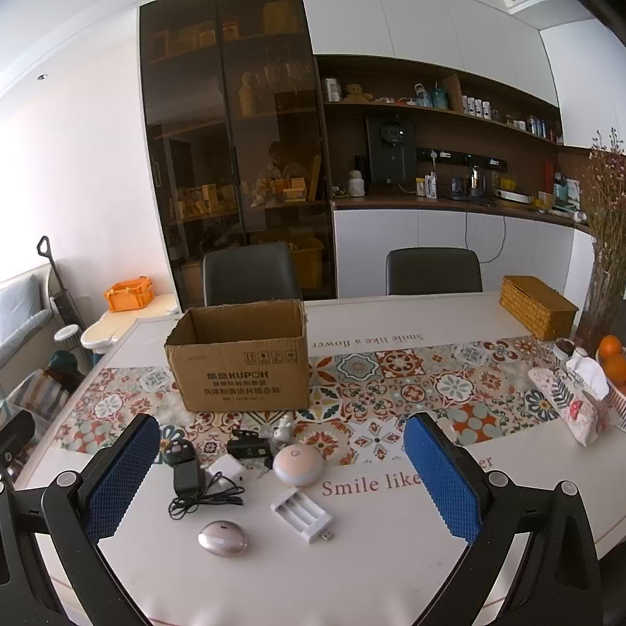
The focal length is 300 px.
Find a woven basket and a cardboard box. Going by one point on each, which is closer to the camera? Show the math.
Woven basket: at (527, 298), depth ≈ 62.0 cm
Cardboard box: at (233, 357), depth ≈ 46.0 cm
Compare the depths: 46.0 < 62.0
Answer: cardboard box
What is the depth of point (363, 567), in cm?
26.2
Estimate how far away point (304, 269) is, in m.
1.513
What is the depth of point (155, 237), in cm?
171.5
